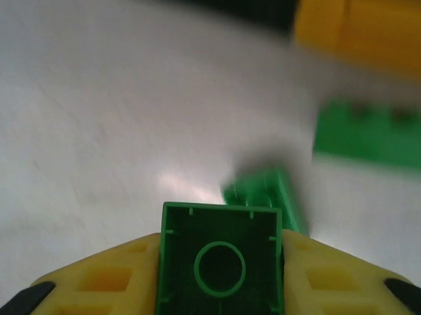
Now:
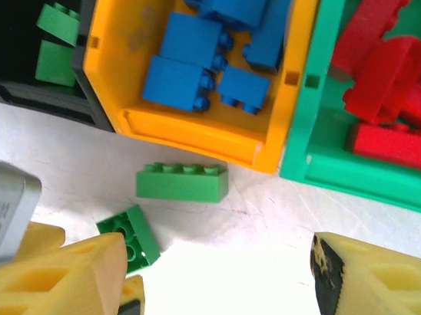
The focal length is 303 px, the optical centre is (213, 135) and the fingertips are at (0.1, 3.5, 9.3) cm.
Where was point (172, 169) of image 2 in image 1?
[391, 119]
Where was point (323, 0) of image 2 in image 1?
out of view
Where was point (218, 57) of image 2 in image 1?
out of view
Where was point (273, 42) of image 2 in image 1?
out of view
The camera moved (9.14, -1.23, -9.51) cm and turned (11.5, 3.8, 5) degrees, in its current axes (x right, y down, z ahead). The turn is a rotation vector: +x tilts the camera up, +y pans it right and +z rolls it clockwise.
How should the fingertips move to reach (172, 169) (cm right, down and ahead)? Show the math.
In image 1: (391, 119)
Lens distortion: small
Without the rotation = (391, 119) rotated by (-11.5, -3.8, -5) degrees = (366, 165)
Disparity in x = 366 - 172 = 194 px
Pixels from centre = 366 - 213 = 153 px
Depth = (focal length * move right - pixels from centre * move ahead) / disparity = (303 * 9.14 - 153 * (-9.51)) / 194 = (2769.42 - (-1455.03)) / 194 = 4224.45 / 194 = 21.8 cm
Right of the camera = (x - centre x) * depth / focal length = (172 - 213) * 21.8 / 303 = -2.9 cm
Down from the camera = (y - centre y) * depth / focal length = (169 - 135) * 21.8 / 303 = 2.4 cm
Offset = (right, down, depth) - fingertips = (-2.9, 2.4, 21.8) - (0.1, 3.5, 9.3) = (-3.0, -1.1, 12.5) cm
Would the fingertips close on that exact spot? no
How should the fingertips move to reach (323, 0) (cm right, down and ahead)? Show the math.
In image 1: out of view, so can't triangulate
Depth ~ 14.1 cm
Right of the camera = (x - centre x) * depth / focal length = (323 - 213) * 14.1 / 303 = 5.1 cm
Down from the camera = (y - centre y) * depth / focal length = (0 - 135) * 14.1 / 303 = -6.3 cm
Offset = (right, down, depth) - fingertips = (5.1, -6.3, 14.1) - (0.1, 3.5, 9.3) = (5.0, -9.8, 4.8) cm
Would the fingertips close on that exact spot? no
